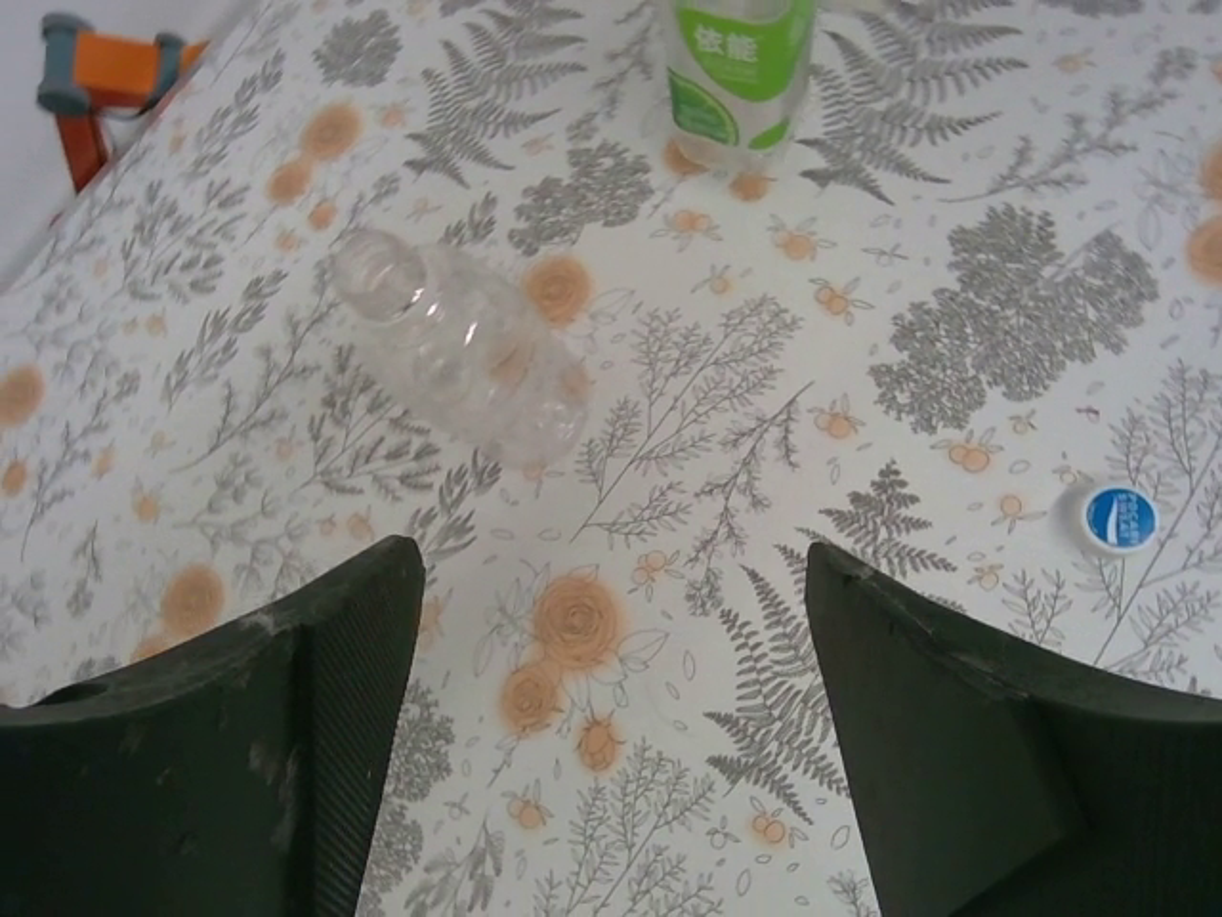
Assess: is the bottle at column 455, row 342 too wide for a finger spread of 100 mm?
No
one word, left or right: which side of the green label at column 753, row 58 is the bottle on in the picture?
left
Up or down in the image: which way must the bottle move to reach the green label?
up
